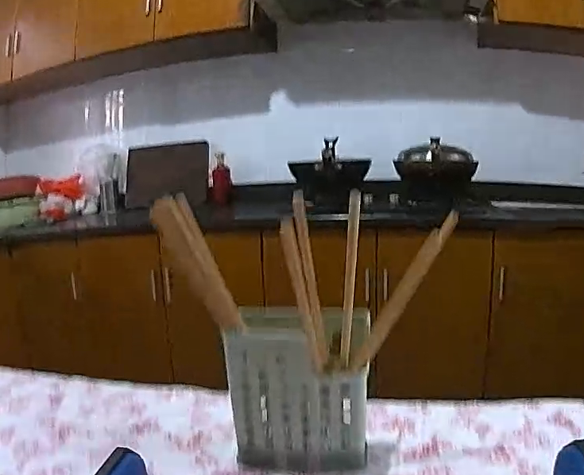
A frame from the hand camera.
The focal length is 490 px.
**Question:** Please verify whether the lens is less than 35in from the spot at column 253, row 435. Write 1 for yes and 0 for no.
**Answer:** 1

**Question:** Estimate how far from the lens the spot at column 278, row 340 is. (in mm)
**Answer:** Roughly 414mm.

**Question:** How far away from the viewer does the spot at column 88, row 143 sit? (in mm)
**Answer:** Looks like 2389mm.

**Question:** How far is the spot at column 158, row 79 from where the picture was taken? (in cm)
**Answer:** 227.7cm from the camera.

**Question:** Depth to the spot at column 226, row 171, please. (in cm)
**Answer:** Estimated at 218.2cm.

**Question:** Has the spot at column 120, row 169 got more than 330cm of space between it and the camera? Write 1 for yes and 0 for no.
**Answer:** 0

